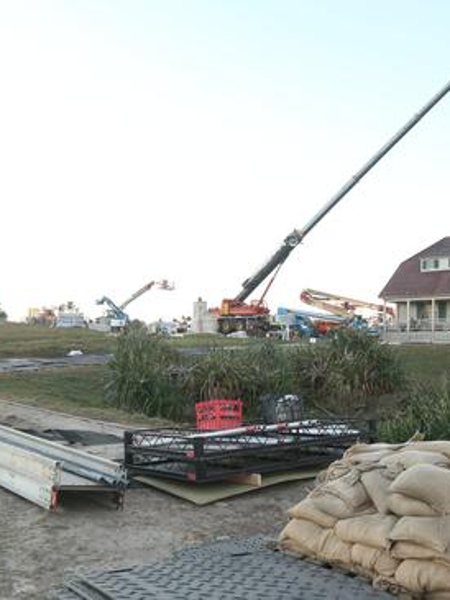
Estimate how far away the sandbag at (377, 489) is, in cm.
466.4
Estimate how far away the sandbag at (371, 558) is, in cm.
430.1
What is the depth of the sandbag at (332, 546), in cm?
456.2
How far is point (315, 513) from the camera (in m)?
4.859
